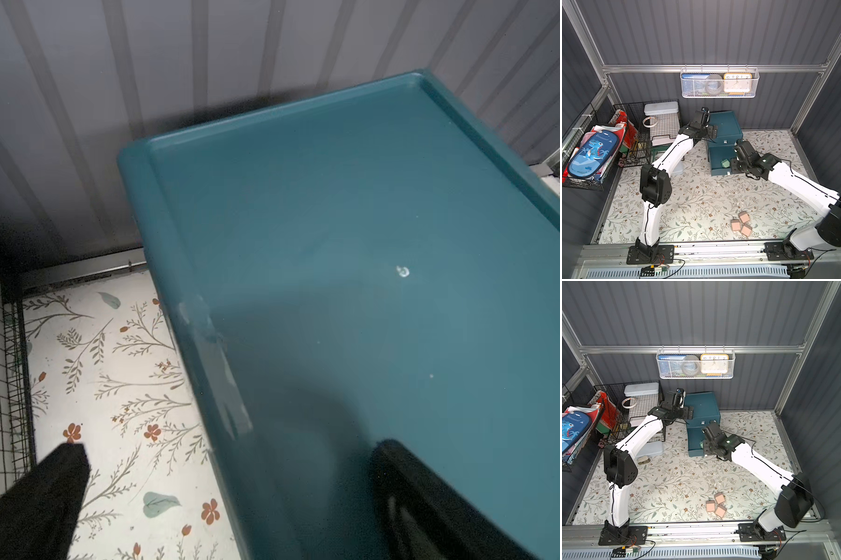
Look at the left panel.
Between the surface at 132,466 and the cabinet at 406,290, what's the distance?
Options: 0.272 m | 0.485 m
0.272 m

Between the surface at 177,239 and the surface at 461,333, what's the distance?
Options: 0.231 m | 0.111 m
0.111 m

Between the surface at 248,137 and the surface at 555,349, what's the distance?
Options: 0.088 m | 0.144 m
0.144 m

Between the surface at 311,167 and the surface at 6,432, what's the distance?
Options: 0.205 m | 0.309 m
0.309 m

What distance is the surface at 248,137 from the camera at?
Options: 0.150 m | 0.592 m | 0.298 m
0.150 m

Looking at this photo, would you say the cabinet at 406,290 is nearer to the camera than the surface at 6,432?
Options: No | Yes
Yes

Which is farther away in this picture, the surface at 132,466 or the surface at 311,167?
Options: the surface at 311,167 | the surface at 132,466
the surface at 132,466

